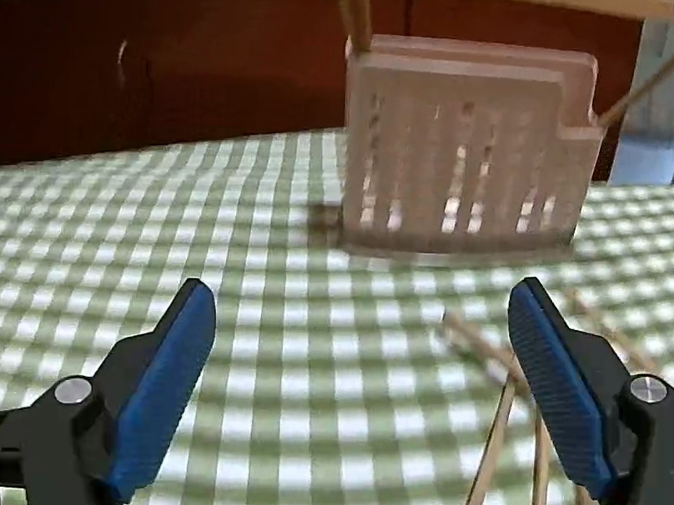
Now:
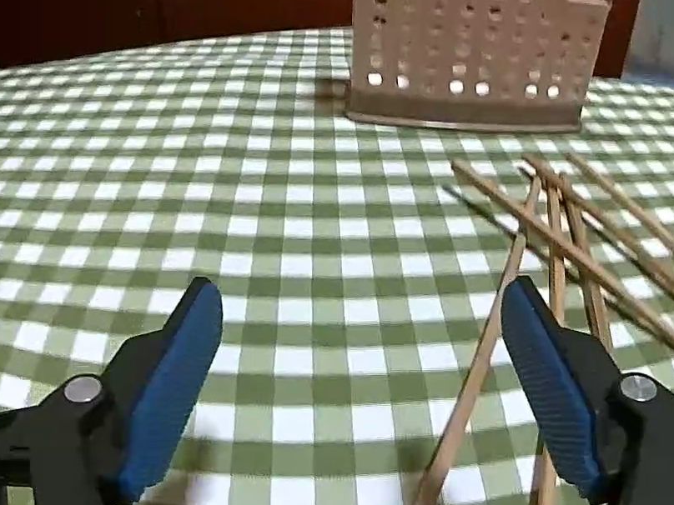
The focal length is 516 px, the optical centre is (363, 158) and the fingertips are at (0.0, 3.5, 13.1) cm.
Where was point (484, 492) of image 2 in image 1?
out of view
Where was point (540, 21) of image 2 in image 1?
[534, 154]
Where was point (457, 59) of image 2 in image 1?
[450, 196]
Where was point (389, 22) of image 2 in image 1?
[383, 162]
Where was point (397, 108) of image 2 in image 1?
[390, 244]
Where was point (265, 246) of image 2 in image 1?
[264, 400]
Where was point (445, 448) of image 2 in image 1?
out of view
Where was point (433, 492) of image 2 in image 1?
out of view
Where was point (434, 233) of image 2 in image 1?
[426, 386]
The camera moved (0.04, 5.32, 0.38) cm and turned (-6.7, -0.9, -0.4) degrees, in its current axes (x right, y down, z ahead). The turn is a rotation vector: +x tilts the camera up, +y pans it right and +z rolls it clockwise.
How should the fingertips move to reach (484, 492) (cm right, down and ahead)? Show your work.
Match in image 1: out of view, so can't triangulate
Depth by eye: about 14.6 cm
Right of the camera: about 4.1 cm
Down from the camera: about 11.5 cm
Offset = (right, down, depth) - fingertips = (4.1, 11.5, 14.6) - (0.0, 3.5, 13.1) = (4.1, 8.0, 1.5) cm
Between the fingers? no
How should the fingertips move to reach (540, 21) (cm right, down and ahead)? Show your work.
Match in image 1: (534, 154)
Lens distortion: too large to triangulate
Depth by eye: about 32.5 cm
Right of the camera: about 12.0 cm
Down from the camera: about -9.2 cm
Offset = (right, down, depth) - fingertips = (12.0, -9.2, 32.5) - (0.0, 3.5, 13.1) = (12.0, -12.7, 19.4) cm
Between the fingers? no
